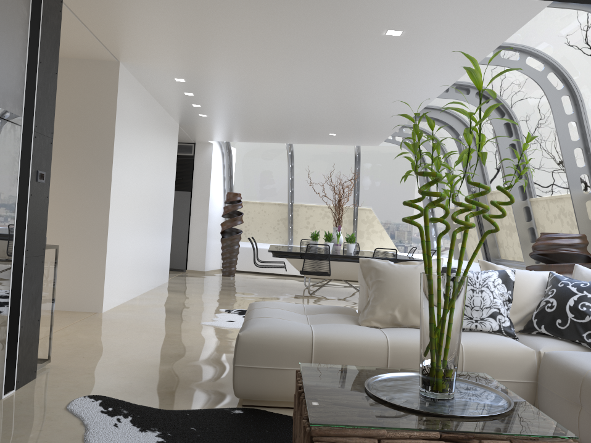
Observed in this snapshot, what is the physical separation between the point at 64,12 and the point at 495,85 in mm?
5237

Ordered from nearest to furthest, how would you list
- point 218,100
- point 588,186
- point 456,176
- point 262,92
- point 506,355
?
point 456,176
point 506,355
point 588,186
point 262,92
point 218,100

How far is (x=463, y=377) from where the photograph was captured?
266 cm

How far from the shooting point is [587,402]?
109 inches

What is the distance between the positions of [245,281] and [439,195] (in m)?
9.08

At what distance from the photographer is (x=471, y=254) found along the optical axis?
10328mm

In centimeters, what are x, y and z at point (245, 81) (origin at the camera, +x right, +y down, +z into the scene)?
(-62, -174, 681)

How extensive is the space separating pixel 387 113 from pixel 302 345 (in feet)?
18.0

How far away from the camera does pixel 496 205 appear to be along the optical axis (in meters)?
2.23

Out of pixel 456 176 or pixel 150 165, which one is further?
pixel 150 165

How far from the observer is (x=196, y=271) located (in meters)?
12.2

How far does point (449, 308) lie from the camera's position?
227cm

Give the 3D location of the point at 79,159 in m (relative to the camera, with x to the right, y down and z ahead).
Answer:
(-2.48, -0.71, 6.31)

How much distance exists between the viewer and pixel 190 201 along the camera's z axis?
1226cm

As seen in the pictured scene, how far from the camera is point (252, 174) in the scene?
13098 mm

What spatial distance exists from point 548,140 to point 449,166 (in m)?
4.99

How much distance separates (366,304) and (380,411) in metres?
1.80

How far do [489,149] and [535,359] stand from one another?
19.2ft

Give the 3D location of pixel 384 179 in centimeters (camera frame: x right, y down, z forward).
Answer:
(201, -96, 1243)

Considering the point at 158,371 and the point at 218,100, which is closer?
the point at 158,371

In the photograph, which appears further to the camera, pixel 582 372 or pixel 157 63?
pixel 157 63

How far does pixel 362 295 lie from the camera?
4411 mm

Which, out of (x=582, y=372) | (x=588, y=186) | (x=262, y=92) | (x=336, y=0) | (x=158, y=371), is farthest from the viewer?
(x=262, y=92)
